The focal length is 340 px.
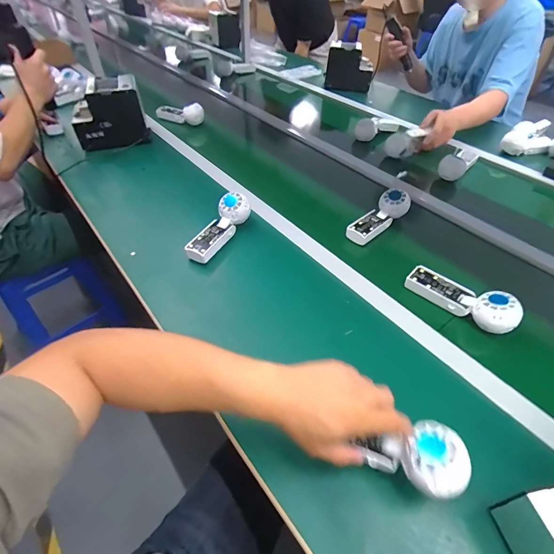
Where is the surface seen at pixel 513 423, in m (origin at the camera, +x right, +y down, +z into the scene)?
(0.303, 0.187, 0.430)

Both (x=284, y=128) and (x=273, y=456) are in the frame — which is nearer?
(x=273, y=456)

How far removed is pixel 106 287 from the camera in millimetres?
1496

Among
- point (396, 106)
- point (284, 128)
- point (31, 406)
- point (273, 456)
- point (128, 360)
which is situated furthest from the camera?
point (284, 128)

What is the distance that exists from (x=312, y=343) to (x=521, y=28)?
1.224 m

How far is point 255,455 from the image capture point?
38.6 cm

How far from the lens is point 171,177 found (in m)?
1.030

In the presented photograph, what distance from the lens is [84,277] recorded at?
138.4 cm

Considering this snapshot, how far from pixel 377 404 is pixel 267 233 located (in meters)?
0.405

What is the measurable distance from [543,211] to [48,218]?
132.8cm

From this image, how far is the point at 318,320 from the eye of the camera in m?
0.591

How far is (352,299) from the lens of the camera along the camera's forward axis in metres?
0.575

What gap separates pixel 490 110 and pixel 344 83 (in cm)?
56.7

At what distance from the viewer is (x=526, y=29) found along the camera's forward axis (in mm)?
1047

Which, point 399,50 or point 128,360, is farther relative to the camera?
point 399,50

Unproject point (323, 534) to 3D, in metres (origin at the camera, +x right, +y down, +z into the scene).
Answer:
(0.049, 0.270, 0.353)

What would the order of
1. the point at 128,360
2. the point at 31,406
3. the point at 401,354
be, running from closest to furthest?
the point at 31,406 → the point at 128,360 → the point at 401,354

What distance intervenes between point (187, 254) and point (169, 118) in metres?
0.662

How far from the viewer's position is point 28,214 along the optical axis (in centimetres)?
95.1

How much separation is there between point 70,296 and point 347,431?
1445 millimetres

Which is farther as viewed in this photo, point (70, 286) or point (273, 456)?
point (70, 286)

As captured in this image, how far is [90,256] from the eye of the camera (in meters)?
1.326

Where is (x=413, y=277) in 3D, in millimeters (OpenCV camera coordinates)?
(239, 1, 588)
